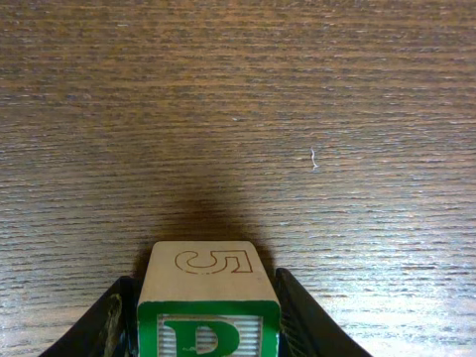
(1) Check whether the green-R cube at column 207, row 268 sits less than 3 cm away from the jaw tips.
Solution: yes
